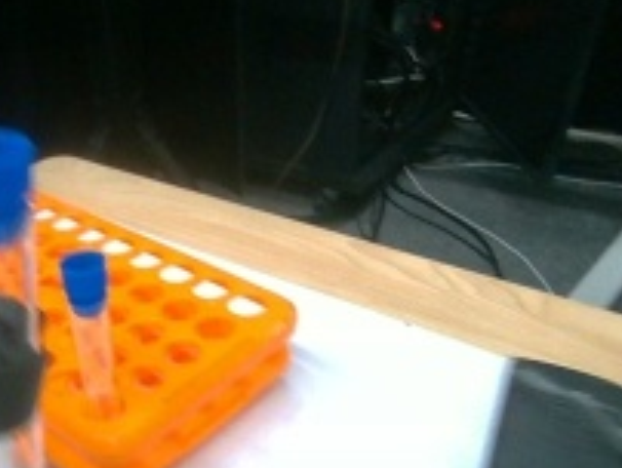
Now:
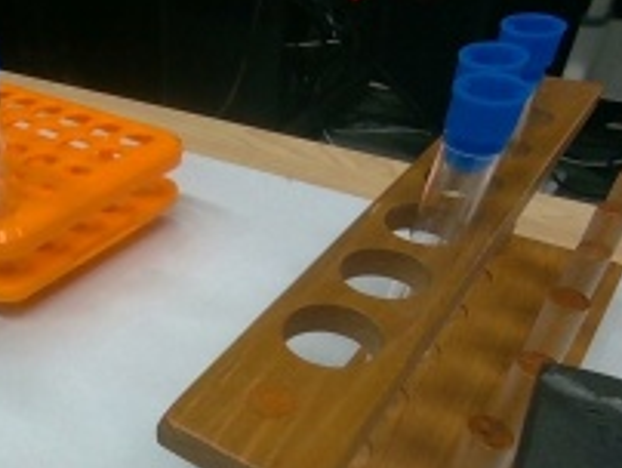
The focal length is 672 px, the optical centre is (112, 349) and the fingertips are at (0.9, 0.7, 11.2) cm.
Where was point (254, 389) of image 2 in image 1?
out of view
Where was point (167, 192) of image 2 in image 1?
[281, 358]
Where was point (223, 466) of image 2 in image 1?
out of view
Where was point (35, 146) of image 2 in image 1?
[136, 311]
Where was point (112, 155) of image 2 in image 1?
[220, 329]
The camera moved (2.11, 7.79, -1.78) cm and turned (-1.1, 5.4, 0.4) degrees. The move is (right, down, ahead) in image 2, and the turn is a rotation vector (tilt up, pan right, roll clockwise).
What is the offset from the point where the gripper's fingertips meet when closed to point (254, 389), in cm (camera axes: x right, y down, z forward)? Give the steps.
Same point in image 1: out of view, so can't triangulate
Depth ≈ 14.2 cm
Right of the camera = (x − centre x) × depth ÷ focal length = (254 − 112) × 14.2 ÷ 672 = 3.0 cm
Down from the camera = (y − centre y) × depth ÷ focal length = (389 − 349) × 14.2 ÷ 672 = 0.8 cm
From the fingertips = (right, down, depth) − fingertips = (3.0, 0.8, 14.2) − (0.9, 0.7, 11.2) = (2.1, 0.1, 3.0) cm
If I closed now, would that point be between the fingertips? no
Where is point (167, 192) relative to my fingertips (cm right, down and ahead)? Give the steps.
Same point in image 1: (281, 358)
Lens distortion: small
Corrected for the turn = (281, 358) rotated by (1.1, -5.4, -0.4) degrees = (215, 344)
Disparity in y = 344 − 192 = 152 px
Pixels from centre = 344 − 349 = -5 px
Depth = (focal length × move down − pixels from centre × move ahead) ÷ disparity = (672 × 7.79 − (-5) × (-1.78)) ÷ 152 = (5234.88 − 8.9) ÷ 152 = 5225.98 ÷ 152 = 34.4 cm
Right of the camera = (x − centre x) × depth ÷ focal length = (167 − 112) × 34.4 ÷ 672 = 2.8 cm
Down from the camera = (y − centre y) × depth ÷ focal length = (192 − 349) × 34.4 ÷ 672 = -8.0 cm
From the fingertips = (right, down, depth) − fingertips = (2.8, -8.0, 34.4) − (0.9, 0.7, 11.2) = (1.9, -8.7, 23.2) cm
If I closed now, would that point be between the fingertips? no
